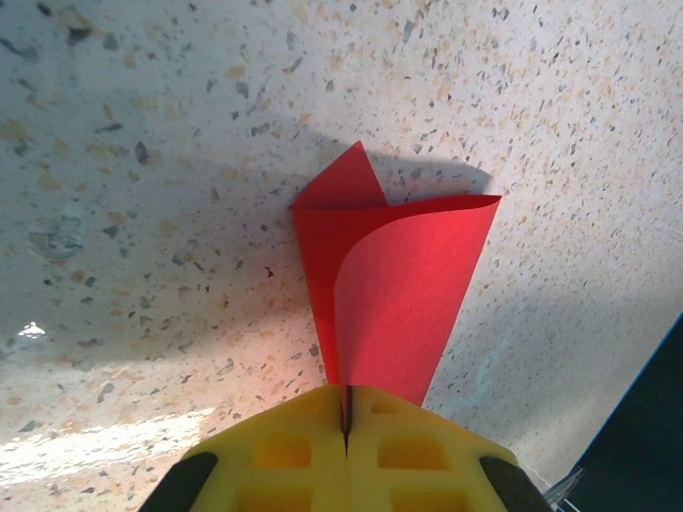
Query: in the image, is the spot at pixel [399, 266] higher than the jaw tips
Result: yes
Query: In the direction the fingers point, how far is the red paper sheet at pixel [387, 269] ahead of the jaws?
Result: approx. 0.040 m
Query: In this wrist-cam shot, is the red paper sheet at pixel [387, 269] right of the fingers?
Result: yes
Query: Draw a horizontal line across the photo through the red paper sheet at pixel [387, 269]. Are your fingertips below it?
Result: yes
